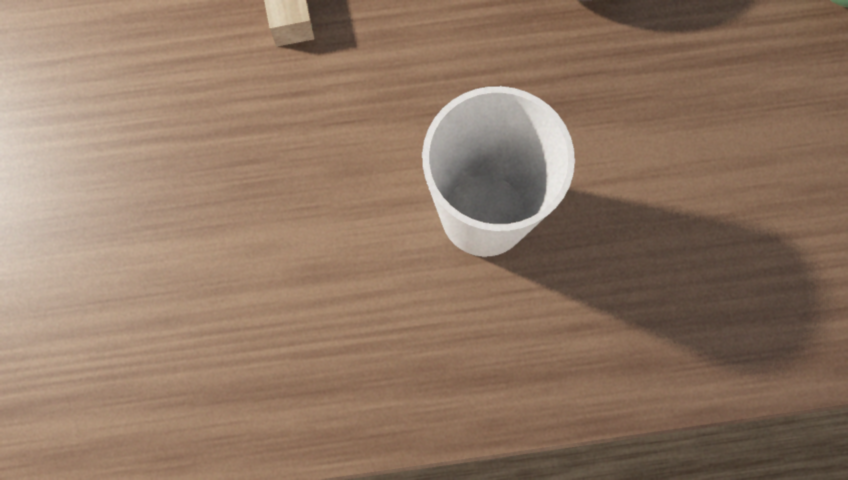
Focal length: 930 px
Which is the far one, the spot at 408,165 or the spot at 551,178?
The spot at 408,165 is more distant.
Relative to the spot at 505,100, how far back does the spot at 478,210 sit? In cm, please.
That's about 8.0 cm.
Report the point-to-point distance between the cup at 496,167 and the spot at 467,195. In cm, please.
That's roughly 2.4 cm.
